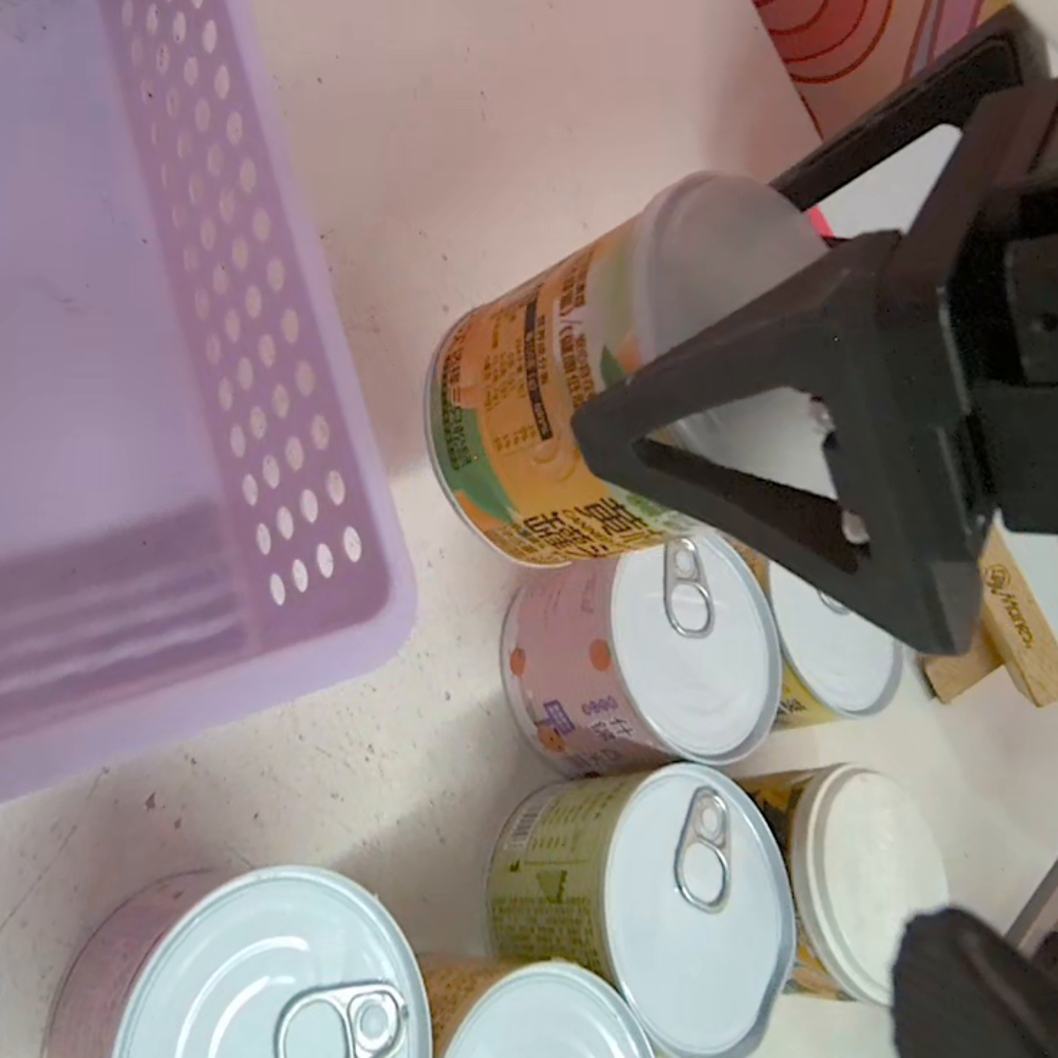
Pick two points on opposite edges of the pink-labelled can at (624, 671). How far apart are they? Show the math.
True size ≈ 9.4 cm
Edges: (511, 705), (774, 627)
Apparent size = √((774 - 511)² + (705 - 627)²) = 274 px
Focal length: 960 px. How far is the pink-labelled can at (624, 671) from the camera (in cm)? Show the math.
Depth = focal length · true size / apparent size = 960 · 9.4 / 274 = 32.9 cm
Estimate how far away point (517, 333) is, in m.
0.229
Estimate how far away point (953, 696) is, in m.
0.461
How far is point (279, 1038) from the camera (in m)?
0.209
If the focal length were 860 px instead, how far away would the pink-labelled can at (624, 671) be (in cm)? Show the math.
Depth = focal length · true size / apparent size = 860 · 9.4 / 274 = 29.5 cm
